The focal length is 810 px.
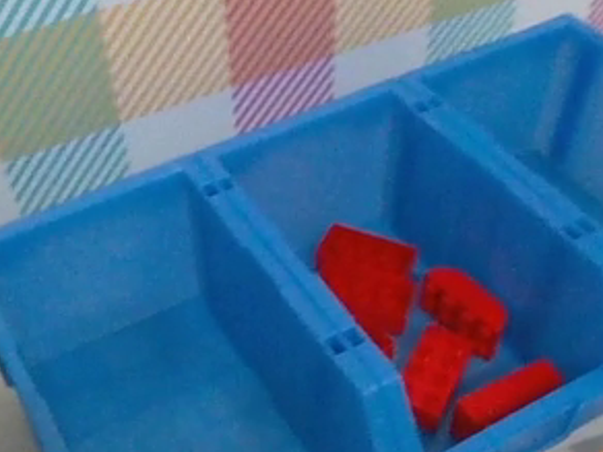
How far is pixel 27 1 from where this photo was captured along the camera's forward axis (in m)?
0.501

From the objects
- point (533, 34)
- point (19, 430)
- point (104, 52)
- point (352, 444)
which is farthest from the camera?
point (533, 34)

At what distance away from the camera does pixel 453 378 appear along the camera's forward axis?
494 millimetres

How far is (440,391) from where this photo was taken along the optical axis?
486 millimetres

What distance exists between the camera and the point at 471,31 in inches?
27.96

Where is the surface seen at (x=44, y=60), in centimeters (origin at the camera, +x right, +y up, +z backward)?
(-16.7, 10.6, -52.8)

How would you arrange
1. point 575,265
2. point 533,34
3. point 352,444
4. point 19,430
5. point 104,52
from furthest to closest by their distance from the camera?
point 533,34 → point 104,52 → point 19,430 → point 575,265 → point 352,444

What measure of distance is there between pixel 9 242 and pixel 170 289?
12.4 centimetres

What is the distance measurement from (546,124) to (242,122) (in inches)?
9.28

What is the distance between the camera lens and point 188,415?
49.3 centimetres

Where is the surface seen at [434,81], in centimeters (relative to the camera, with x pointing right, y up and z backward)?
(8.9, 9.6, -57.0)

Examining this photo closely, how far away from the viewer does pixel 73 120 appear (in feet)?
1.851

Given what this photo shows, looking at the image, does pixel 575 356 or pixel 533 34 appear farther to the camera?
pixel 533 34

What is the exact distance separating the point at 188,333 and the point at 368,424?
0.191 metres

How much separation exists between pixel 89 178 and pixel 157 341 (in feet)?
0.469

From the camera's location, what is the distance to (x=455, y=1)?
68.0 centimetres

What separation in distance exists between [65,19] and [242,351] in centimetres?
23.9

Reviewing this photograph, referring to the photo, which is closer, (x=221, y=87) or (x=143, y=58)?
(x=143, y=58)

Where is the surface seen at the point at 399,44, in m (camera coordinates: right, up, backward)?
(0.077, 0.143, -0.677)

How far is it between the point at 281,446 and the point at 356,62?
0.325 metres

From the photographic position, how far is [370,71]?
2.228 ft

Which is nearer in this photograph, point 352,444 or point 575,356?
point 352,444

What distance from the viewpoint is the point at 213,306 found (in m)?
0.543
